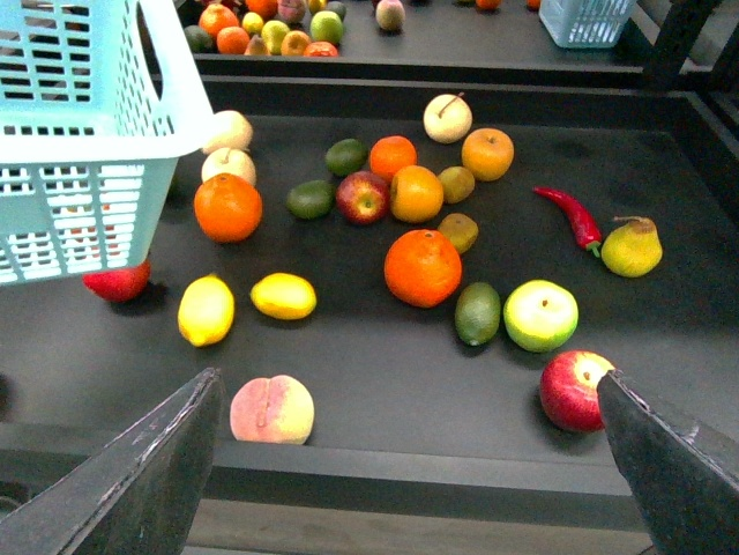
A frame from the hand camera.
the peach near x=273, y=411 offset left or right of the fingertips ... left by 102 mm
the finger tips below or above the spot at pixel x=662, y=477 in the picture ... above
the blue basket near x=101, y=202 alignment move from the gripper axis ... left by 196 mm; down by 41 mm
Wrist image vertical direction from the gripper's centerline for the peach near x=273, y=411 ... down
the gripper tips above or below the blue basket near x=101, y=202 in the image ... below
